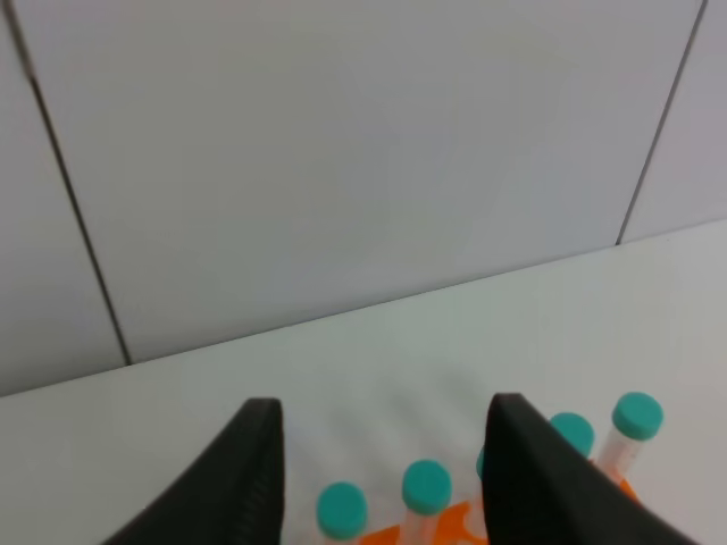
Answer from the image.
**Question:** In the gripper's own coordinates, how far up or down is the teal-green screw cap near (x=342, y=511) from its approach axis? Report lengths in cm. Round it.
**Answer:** Down by 11cm.

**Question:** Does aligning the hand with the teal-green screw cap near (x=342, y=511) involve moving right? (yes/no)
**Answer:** No.

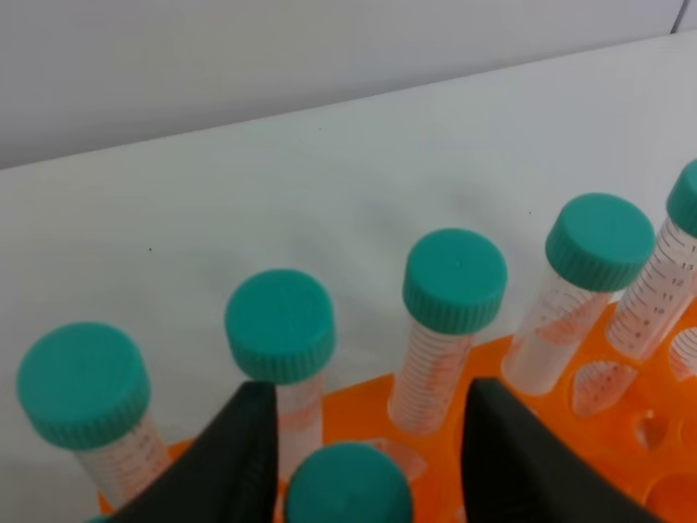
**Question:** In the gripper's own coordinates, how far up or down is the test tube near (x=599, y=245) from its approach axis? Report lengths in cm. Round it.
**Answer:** Up by 3cm.

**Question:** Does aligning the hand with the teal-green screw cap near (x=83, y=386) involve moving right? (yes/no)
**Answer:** No.

